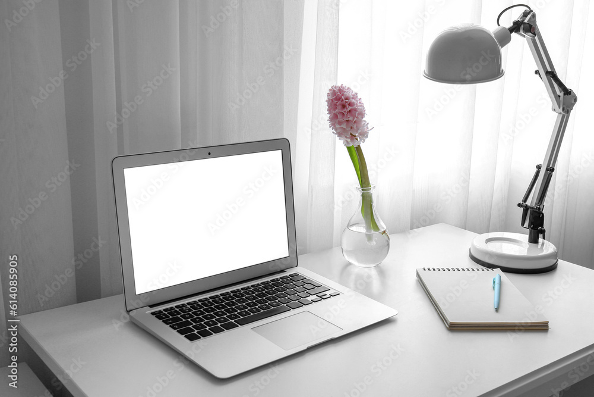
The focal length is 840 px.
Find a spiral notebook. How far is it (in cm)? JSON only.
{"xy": [478, 300], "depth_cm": 122.6}
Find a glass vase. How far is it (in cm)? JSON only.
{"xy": [365, 233], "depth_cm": 136.6}
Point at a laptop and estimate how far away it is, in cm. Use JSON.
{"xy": [226, 258], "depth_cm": 126.0}
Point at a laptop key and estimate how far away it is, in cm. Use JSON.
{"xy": [262, 315], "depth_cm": 117.2}
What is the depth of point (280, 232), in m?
1.326
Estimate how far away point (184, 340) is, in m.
1.100
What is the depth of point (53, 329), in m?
1.152
